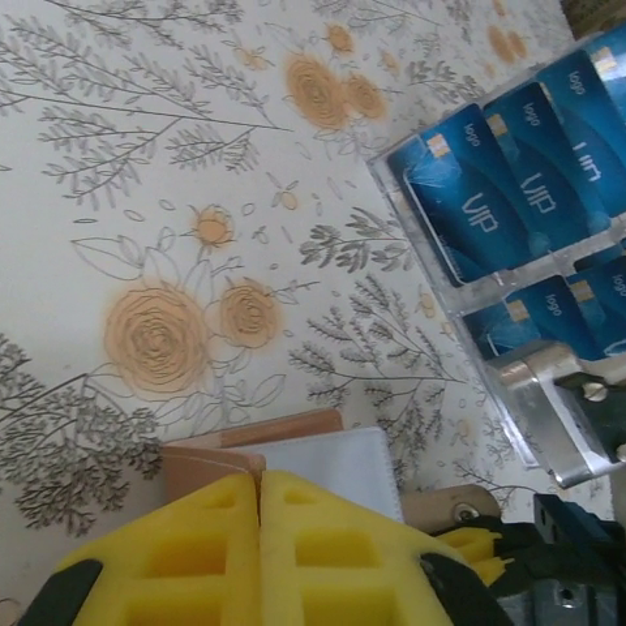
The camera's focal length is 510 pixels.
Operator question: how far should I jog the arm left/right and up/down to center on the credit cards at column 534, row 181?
Right: 14.7 centimeters, up: 1.8 centimeters
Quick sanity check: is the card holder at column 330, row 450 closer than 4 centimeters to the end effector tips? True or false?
False
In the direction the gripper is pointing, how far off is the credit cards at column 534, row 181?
20.2 centimeters
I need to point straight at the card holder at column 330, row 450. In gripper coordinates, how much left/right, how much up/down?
Right: 2.4 centimeters, down: 3.9 centimeters
